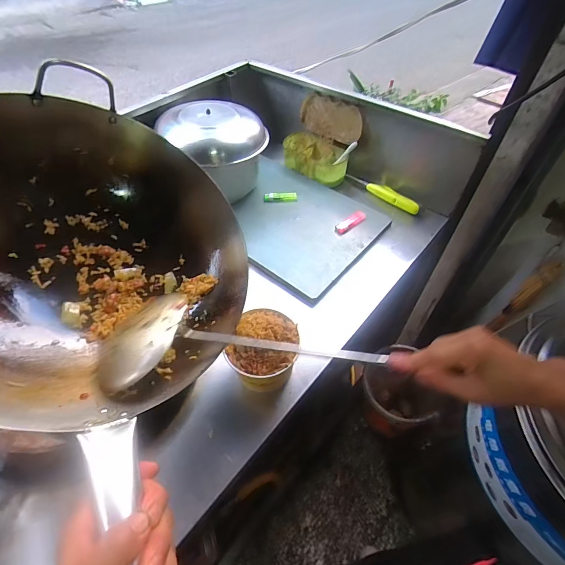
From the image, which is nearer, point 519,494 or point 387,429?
point 519,494

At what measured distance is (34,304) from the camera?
1.292ft

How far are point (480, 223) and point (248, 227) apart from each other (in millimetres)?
508

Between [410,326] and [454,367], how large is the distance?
2.879 ft

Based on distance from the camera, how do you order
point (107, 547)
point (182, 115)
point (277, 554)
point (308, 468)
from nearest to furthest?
point (107, 547) → point (182, 115) → point (277, 554) → point (308, 468)

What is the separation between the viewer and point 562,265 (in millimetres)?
731

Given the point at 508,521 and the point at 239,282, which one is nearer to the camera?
the point at 239,282

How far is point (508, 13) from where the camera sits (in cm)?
149.1

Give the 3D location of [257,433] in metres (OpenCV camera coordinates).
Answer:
(-0.037, 0.226, 0.518)

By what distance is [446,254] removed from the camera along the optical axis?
912mm

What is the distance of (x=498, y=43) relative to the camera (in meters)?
1.64

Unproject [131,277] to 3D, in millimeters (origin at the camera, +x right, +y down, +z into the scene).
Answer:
(-201, -7, 463)

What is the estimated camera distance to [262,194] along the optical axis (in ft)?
2.66

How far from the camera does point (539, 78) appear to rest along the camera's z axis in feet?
1.81

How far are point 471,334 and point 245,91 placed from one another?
2.681 feet

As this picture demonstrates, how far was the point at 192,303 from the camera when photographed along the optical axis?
0.46 metres

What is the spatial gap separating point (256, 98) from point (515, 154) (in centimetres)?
60.5

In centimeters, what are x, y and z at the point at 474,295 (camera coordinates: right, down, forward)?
(51.1, 3.4, 92.2)

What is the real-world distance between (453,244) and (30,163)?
0.87 m

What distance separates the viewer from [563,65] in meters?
0.51

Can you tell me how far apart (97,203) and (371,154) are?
0.61 meters

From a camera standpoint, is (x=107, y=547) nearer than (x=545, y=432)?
Yes

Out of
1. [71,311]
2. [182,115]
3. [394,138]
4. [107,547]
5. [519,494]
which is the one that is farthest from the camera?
[394,138]
